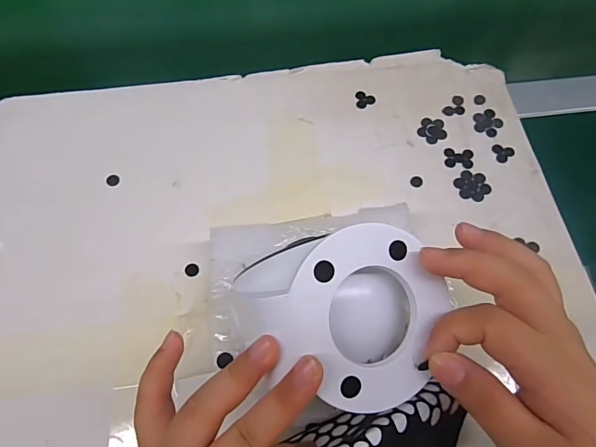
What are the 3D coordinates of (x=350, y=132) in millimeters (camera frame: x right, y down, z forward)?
(47, -82, 382)

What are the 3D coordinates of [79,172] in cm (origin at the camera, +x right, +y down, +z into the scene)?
(-18.6, -4.3, 36.3)

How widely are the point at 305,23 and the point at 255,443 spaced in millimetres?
1228

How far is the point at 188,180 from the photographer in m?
0.362

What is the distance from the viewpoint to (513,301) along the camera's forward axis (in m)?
0.186

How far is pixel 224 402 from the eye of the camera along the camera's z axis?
0.577 feet

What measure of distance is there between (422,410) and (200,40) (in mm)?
1221

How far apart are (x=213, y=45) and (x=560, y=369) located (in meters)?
1.243

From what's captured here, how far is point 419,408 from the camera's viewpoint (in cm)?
21.2

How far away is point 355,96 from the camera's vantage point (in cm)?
39.5

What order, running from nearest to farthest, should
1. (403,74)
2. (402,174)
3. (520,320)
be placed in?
(520,320) → (402,174) → (403,74)

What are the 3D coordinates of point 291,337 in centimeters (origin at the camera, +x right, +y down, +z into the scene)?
(-0.3, 5.0, 18.6)

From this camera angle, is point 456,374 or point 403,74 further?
point 403,74

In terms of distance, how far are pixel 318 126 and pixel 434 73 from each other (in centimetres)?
12.8

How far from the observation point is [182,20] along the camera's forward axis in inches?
46.36

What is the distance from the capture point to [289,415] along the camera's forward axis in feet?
0.569

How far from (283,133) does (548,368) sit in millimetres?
276

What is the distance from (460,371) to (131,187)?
0.291m

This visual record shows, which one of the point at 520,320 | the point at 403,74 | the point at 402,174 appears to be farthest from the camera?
the point at 403,74

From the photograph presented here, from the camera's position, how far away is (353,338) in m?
0.210

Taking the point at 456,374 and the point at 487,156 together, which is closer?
the point at 456,374

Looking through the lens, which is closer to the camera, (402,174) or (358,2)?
(402,174)

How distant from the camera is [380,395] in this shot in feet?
0.642
